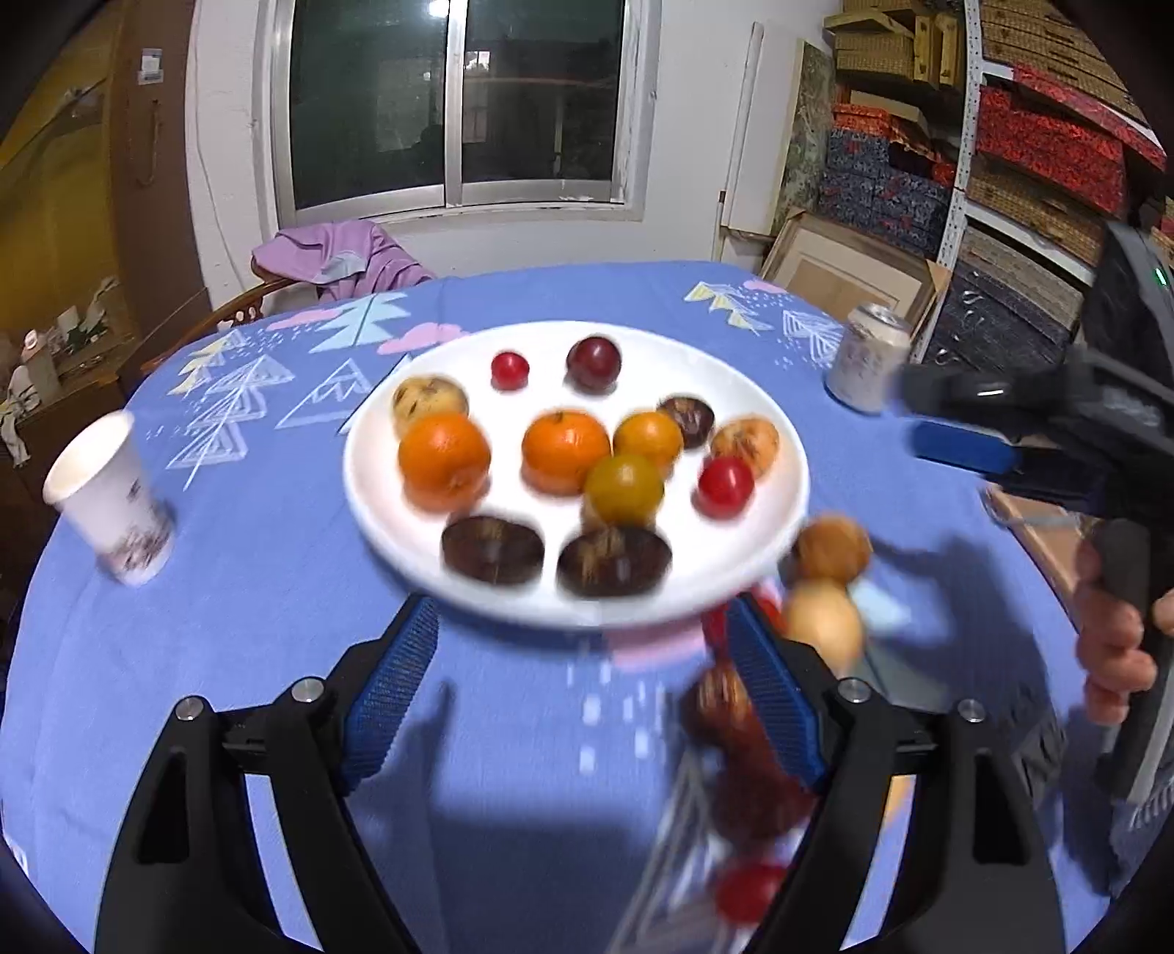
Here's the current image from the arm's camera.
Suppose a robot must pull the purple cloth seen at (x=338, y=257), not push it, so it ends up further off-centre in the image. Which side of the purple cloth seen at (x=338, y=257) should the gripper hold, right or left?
left

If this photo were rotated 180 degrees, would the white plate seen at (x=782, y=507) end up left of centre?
yes

